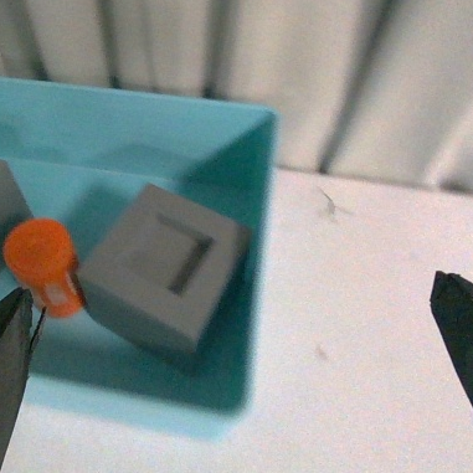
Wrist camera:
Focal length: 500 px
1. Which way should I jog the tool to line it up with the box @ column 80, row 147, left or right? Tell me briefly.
Relative to my fingers, the box @ column 80, row 147 is on my left.
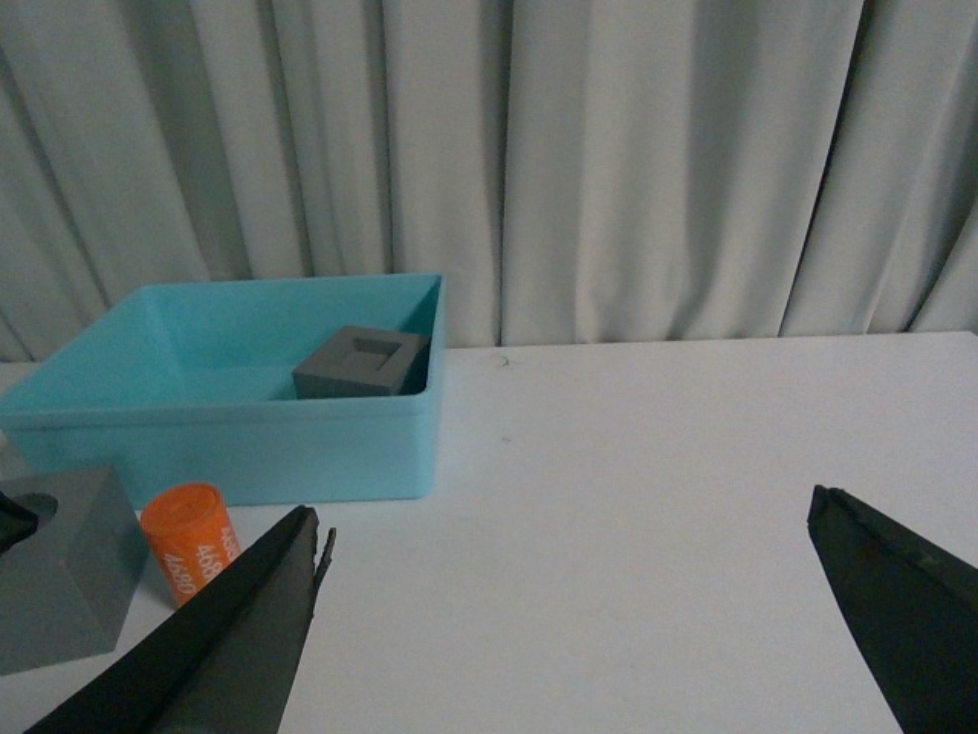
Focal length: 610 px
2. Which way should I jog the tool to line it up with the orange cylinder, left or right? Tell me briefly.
Relative to my fingers, the orange cylinder is on my left.
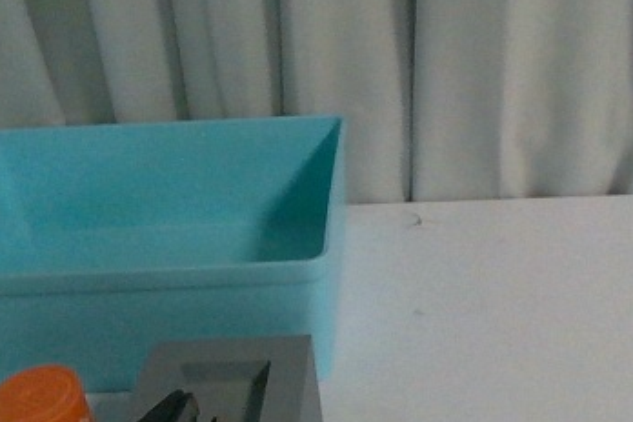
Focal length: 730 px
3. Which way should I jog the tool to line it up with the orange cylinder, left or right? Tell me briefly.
Relative to my fingers, the orange cylinder is on my left.
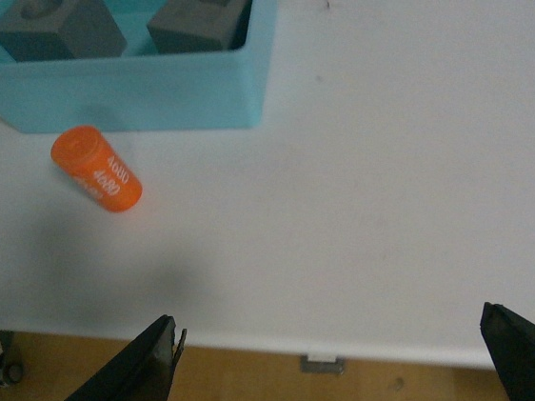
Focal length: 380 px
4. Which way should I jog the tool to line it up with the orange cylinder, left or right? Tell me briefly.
Relative to my fingers, the orange cylinder is on my left.
